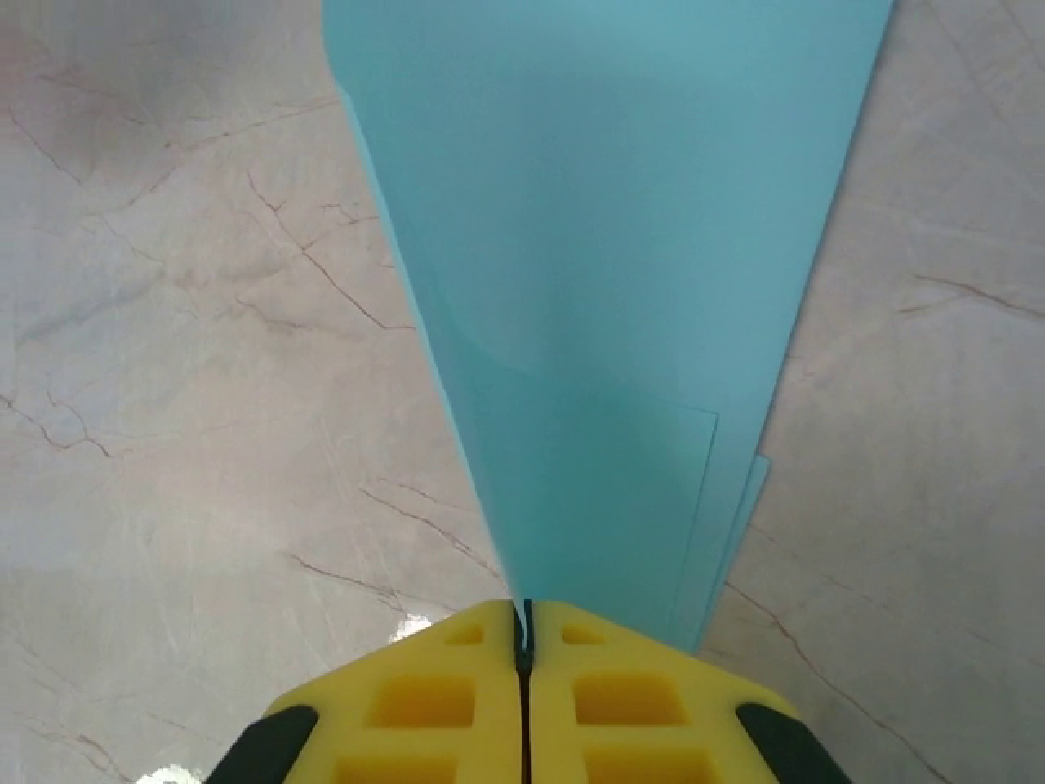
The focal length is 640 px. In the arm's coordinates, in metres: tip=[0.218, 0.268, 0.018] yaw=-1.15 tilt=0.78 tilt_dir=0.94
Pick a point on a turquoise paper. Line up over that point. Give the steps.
Turquoise paper: pixel (604, 175)
Going straight down, the gripper lands at: (554, 625)
Gap right in the picture: about 0.012 m
Gap up in the picture: about 0.074 m
Picture right, in the arm's axes = (cos(yaw), sin(yaw)) = (cos(-1.15), sin(-1.15)) = (0.408, -0.913)
Picture up, in the arm's axes = (-sin(yaw), cos(yaw)) = (0.913, 0.408)
Move = gap right * picture right + gap up * picture up = 0.012 * (0.408, -0.913) + 0.074 * (0.913, 0.408) = (0.072, 0.019) m
Target = tip + move = (0.218, 0.268) + (0.072, 0.019) = (0.290, 0.287) m
Length of the move = sqrt(0.072^2 + 0.019^2) = 0.074 m
Already lined up (within 0.02 m)? 0.074 >= 0.02, so no
